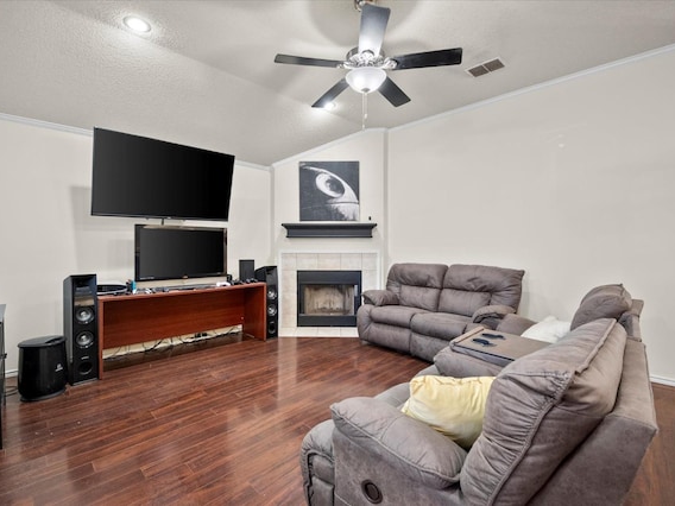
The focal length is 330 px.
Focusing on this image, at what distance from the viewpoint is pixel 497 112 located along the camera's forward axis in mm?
3908

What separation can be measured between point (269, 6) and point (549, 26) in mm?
2179

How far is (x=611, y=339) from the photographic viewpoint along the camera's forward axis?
1102 millimetres

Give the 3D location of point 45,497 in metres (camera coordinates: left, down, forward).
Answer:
(1.47, 1.23, 1.62)

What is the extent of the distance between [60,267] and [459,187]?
4574mm

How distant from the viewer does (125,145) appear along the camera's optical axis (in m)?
3.13

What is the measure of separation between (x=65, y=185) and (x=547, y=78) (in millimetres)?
5072

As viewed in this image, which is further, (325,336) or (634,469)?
(325,336)

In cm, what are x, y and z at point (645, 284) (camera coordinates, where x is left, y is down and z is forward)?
(-281, 29, 306)

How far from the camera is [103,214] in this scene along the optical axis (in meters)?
3.10

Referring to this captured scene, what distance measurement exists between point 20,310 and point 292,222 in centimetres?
313

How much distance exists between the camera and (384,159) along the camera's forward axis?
15.9ft

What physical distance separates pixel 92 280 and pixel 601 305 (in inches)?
153

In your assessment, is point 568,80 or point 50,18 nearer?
point 50,18

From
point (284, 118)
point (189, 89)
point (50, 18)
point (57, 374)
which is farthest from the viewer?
point (284, 118)

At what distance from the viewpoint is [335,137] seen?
4763mm

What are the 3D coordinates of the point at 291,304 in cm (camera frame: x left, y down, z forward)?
(68, 77, 489)

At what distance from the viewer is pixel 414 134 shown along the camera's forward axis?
463cm

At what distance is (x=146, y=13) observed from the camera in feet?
7.47

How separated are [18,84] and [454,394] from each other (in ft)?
12.8

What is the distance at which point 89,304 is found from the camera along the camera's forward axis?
2937 mm

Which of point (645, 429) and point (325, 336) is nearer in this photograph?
point (645, 429)

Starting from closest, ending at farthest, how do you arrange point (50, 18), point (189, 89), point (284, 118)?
1. point (50, 18)
2. point (189, 89)
3. point (284, 118)
